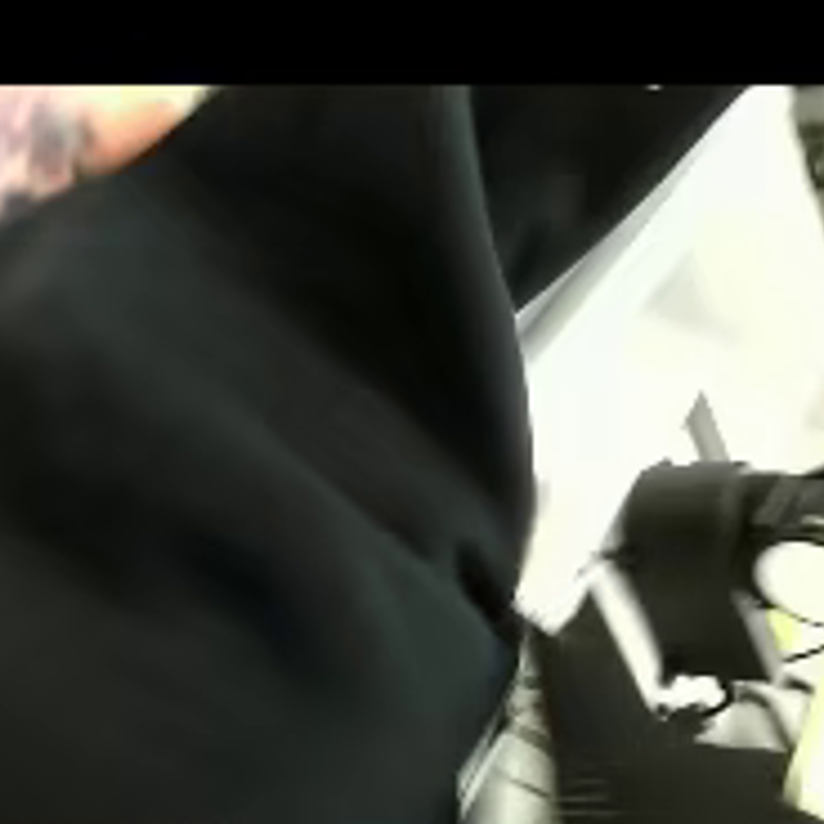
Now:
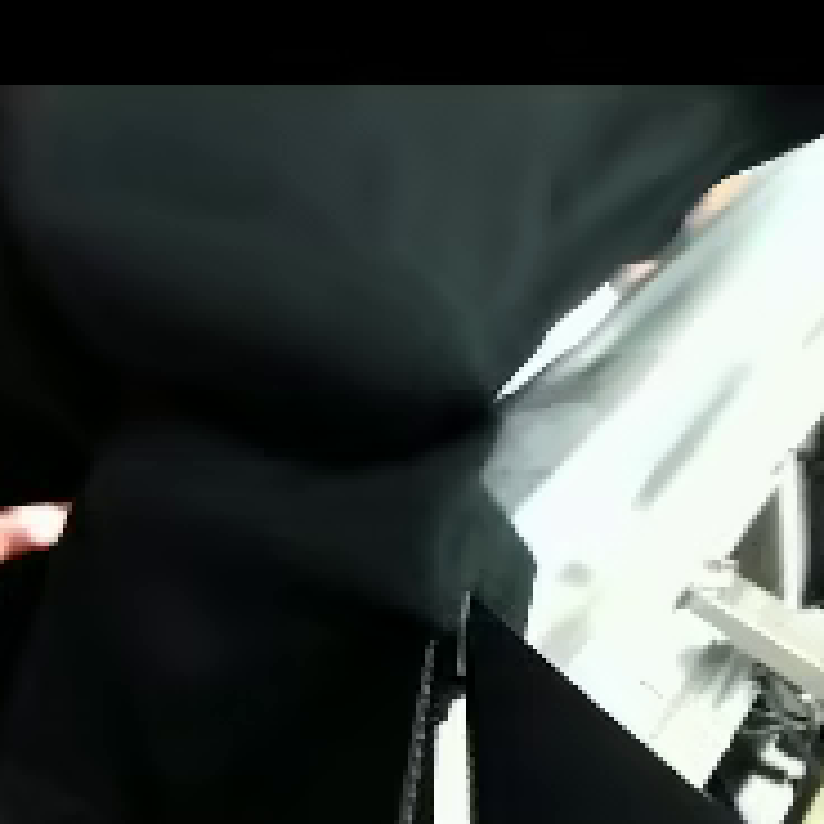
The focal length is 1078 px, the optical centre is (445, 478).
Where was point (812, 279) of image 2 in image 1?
[587, 390]
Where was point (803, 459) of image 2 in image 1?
[611, 556]
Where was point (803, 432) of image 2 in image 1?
[602, 533]
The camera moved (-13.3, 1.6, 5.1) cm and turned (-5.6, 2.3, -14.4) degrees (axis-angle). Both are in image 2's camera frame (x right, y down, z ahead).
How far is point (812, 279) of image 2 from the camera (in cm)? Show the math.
Same point in image 1: (587, 390)
Lens distortion: small
Without the rotation = (587, 390) rotated by (5.6, -2.3, 14.4) degrees = (576, 318)
Parallax in x = 576 - 812 = -236 px
Pixels from centre = 576 - 445 = 131 px
Depth = (focal length × move right - pixels from centre × move ahead) / parallax = (1078 × (-13.3) - 131 × 5.1) / (-236) = (-14337.4 - 668.1) / (-236) = -15005.5 / (-236) = 63.6 cm
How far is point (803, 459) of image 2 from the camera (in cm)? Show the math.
Same point in image 1: (611, 556)
Lens distortion: small
Without the rotation = (611, 556) rotated by (5.6, -2.3, 14.4) degrees = (556, 485)
Parallax in x = 556 - 803 = -247 px
Pixels from centre = 556 - 445 = 111 px
Depth = (focal length × move right - pixels from centre × move ahead) / parallax = (1078 × (-13.3) - 111 × 5.1) / (-247) = (-14337.4 - 566.1) / (-247) = -14903.5 / (-247) = 60.3 cm
